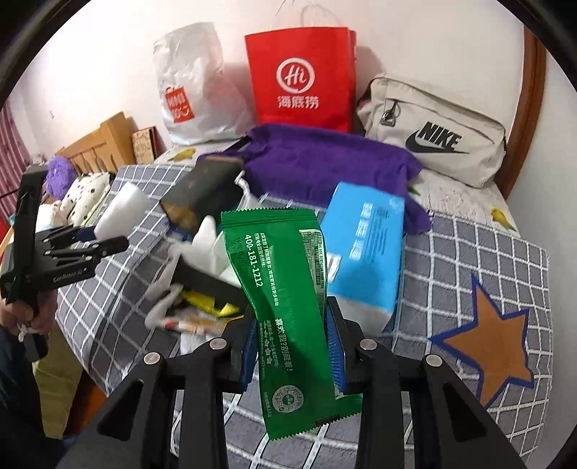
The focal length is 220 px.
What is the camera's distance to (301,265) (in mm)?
104

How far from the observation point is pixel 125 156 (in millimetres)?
744

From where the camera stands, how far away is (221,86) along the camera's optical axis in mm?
404

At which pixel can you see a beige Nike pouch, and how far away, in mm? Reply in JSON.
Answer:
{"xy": [433, 134], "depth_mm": 337}

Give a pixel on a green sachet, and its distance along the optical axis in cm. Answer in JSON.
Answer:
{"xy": [285, 296], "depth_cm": 10.0}

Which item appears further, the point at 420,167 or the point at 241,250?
the point at 420,167

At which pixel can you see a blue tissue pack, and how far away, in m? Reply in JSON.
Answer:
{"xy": [364, 253], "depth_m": 0.193}

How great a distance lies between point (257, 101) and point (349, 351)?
55.7 centimetres

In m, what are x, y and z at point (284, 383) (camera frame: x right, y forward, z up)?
(-0.004, 0.087, -0.062)

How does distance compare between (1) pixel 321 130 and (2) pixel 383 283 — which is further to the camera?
(1) pixel 321 130

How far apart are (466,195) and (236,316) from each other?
1.505ft

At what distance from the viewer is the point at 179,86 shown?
0.362 meters

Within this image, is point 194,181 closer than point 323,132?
Yes

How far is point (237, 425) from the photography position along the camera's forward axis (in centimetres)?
14.9

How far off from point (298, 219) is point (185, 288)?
0.495 ft

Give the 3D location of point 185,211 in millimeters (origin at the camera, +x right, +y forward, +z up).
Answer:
(-138, 261, 44)

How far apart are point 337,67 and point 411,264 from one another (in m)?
0.398

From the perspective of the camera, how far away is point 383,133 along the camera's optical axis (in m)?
0.391

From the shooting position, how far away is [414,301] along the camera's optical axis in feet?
0.711

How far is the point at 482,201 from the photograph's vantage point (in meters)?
0.330
